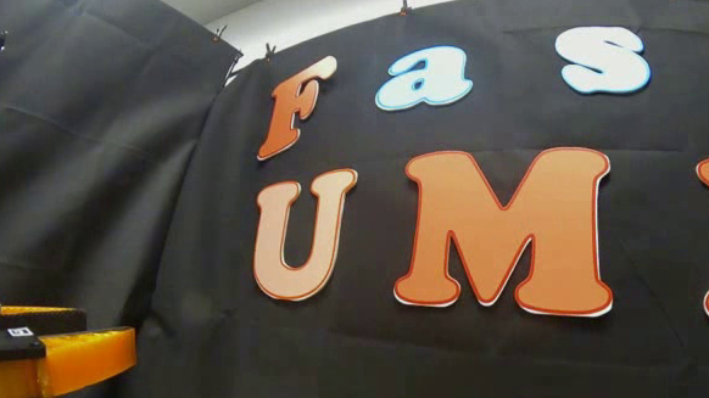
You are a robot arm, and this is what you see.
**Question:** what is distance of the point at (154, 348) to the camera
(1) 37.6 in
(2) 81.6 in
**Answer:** (1)

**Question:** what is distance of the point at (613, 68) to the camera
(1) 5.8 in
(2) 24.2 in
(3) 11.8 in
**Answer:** (2)

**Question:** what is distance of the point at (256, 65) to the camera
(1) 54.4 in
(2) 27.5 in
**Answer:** (1)

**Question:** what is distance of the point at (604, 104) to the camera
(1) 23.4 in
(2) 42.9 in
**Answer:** (1)

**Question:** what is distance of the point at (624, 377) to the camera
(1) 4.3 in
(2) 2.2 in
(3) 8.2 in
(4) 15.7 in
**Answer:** (4)

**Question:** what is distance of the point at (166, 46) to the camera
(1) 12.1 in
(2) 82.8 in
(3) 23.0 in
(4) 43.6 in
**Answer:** (4)

